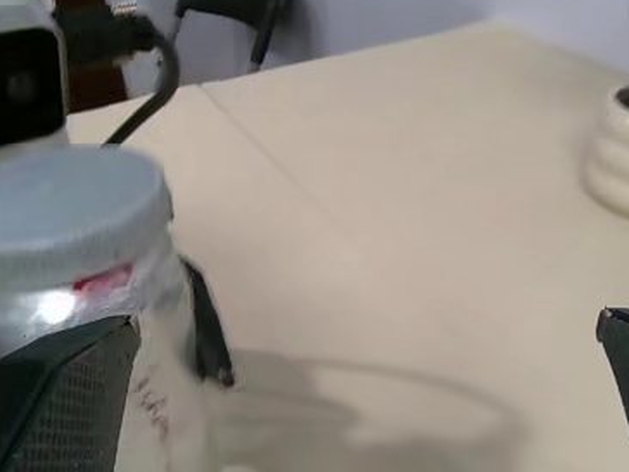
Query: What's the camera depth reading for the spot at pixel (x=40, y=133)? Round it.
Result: 20 centimetres
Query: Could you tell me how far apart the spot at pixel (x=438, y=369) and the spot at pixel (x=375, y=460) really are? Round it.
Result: 7 centimetres
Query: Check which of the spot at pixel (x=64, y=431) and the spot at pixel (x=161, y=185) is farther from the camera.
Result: The spot at pixel (x=161, y=185)
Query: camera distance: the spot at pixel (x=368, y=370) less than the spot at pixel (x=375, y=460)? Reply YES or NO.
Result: NO
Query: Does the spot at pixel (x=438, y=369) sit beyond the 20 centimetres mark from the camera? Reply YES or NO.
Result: YES
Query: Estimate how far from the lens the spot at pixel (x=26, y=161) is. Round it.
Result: 17 centimetres
